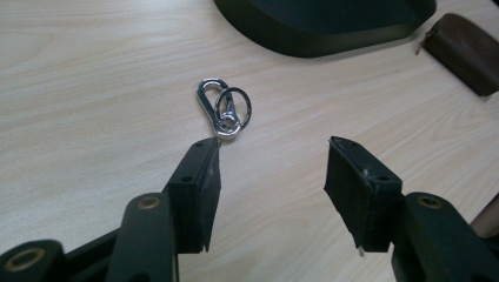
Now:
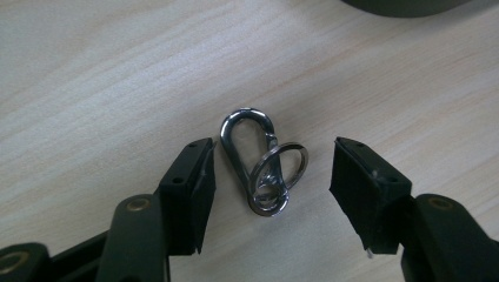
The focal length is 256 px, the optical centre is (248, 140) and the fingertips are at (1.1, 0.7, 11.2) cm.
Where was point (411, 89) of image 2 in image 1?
[308, 88]
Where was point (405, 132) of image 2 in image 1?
[309, 109]
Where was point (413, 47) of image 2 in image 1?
[304, 70]
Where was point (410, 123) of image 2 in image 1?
[311, 105]
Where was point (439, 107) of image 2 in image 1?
[327, 99]
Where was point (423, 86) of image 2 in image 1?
[314, 88]
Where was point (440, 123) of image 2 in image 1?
[330, 107]
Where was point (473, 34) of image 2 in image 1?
[335, 69]
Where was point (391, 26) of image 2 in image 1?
[290, 59]
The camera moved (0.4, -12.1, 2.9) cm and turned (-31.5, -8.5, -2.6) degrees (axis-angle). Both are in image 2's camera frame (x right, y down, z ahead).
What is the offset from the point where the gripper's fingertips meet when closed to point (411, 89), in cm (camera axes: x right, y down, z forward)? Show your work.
Same point in image 1: (308, 88)
Lens distortion: small
With the camera's turn undone = (308, 88) rotated by (31.5, 8.5, 2.6) degrees = (388, -103)
Parallax in y = -103 − 89 = -192 px
Pixels from centre = -103 − 140 = -243 px
Depth = (focal length × move down − pixels from centre × move ahead) / parallax = (256 × (-12.1) − (-243) × 2.9) / (-192) = (-3097.6 − (-704.7)) / (-192) = -2392.9 / (-192) = 12.5 cm
Right of the camera = (x − centre x) × depth / focal length = (411 − 248) × 12.5 / 256 = 8.0 cm
Down from the camera = (y − centre y) × depth / focal length = (89 − 140) × 12.5 / 256 = -2.5 cm
Offset = (right, down, depth) − fingertips = (8.0, -2.5, 12.5) − (1.1, 0.7, 11.2) = (6.9, -3.2, 1.3) cm
If I closed now, would that point be between the fingertips? no
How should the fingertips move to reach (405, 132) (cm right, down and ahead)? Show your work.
Same point in image 1: (309, 109)
Lens distortion: small
With the camera's turn undone = (309, 109) rotated by (31.5, 8.5, 2.6) degrees = (381, -65)
Parallax in y = -65 − 132 = -197 px
Pixels from centre = -65 − 140 = -205 px
Depth = (focal length × move down − pixels from centre × move ahead) / parallax = (256 × (-12.1) − (-205) × 2.9) / (-197) = (-3097.6 − (-594.5)) / (-197) = -2503.1 / (-197) = 12.7 cm
Right of the camera = (x − centre x) × depth / focal length = (405 − 248) × 12.7 / 256 = 7.8 cm
Down from the camera = (y − centre y) × depth / focal length = (132 − 140) × 12.7 / 256 = -0.4 cm
Offset = (right, down, depth) − fingertips = (7.8, -0.4, 12.7) − (1.1, 0.7, 11.2) = (6.7, -1.1, 1.5) cm
If I closed now, would that point be between the fingertips? no
